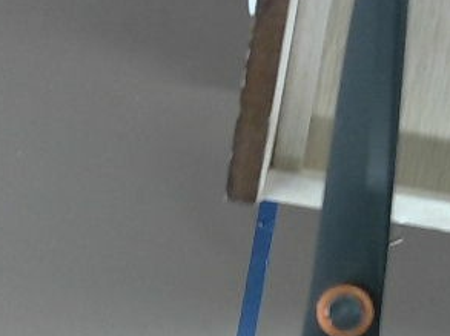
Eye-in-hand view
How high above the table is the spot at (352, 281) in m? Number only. 0.257
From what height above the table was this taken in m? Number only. 0.387
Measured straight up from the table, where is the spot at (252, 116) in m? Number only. 0.168
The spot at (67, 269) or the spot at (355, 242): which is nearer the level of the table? spot at (67, 269)
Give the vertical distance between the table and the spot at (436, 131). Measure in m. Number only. 0.112
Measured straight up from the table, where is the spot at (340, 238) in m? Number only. 0.254
